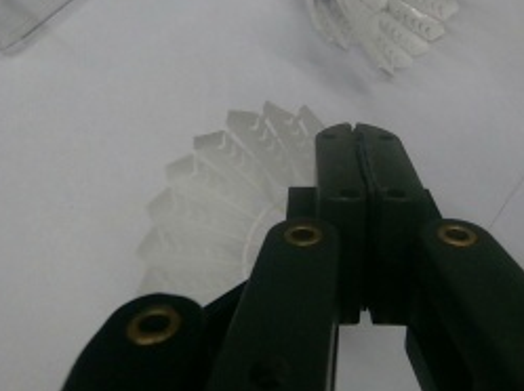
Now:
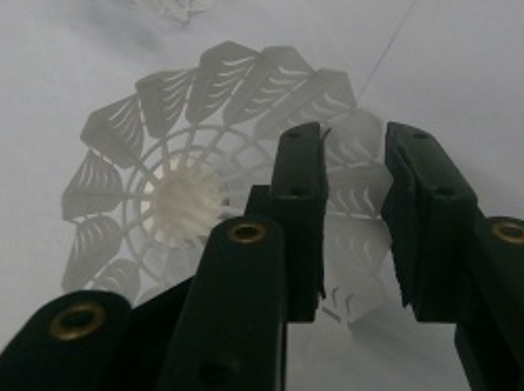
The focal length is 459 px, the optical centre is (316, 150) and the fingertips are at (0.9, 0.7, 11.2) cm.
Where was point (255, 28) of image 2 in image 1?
[447, 91]
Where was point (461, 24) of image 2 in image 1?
out of view
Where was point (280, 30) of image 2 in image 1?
[468, 96]
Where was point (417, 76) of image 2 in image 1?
out of view
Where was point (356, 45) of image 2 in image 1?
out of view
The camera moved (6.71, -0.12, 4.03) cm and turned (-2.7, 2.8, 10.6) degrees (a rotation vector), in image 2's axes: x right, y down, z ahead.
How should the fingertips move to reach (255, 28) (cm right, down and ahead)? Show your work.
Same point in image 1: (447, 91)
Lens distortion: small
Corrected for the turn = (447, 91) rotated by (2.7, -2.8, -10.6) degrees = (409, 49)
Parallax in x = 409 - 255 = 154 px
Pixels from centre = 409 - 316 = 93 px
Depth = (focal length * move right - pixels from centre * move ahead) / parallax = (459 * 6.71 - 93 * 4.03) / 154 = (3079.89 - 374.79) / 154 = 2705.1 / 154 = 17.6 cm
Right of the camera = (x - centre x) * depth / focal length = (255 - 316) * 17.6 / 459 = -2.3 cm
Down from the camera = (y - centre y) * depth / focal length = (28 - 150) * 17.6 / 459 = -4.7 cm
Offset = (right, down, depth) - fingertips = (-2.3, -4.7, 17.6) - (0.9, 0.7, 11.2) = (-3.2, -5.4, 6.4) cm
Between the fingers? no
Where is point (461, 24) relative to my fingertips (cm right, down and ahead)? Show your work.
Same point in image 1: out of view, so can't triangulate
Depth by eye ~ 16.7 cm
Right of the camera = (x - centre x) * depth / focal length = (461 - 316) * 16.7 / 459 = 5.3 cm
Down from the camera = (y - centre y) * depth / focal length = (24 - 150) * 16.7 / 459 = -4.6 cm
Offset = (right, down, depth) - fingertips = (5.3, -4.6, 16.7) - (0.9, 0.7, 11.2) = (4.4, -5.3, 5.5) cm
Between the fingers? no
